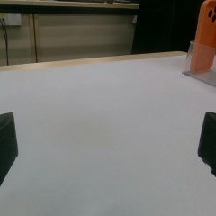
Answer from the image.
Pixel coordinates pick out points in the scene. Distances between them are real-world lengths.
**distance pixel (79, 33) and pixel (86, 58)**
22.5 cm

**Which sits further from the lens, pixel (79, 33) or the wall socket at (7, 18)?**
pixel (79, 33)

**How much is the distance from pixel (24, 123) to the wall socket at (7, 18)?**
127.4 cm

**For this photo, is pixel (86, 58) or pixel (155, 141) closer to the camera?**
pixel (155, 141)

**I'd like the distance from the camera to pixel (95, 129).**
25.9 cm

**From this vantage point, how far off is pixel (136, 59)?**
54.7 cm

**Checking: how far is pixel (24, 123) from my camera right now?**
25.1 cm

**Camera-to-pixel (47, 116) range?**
27.0 cm

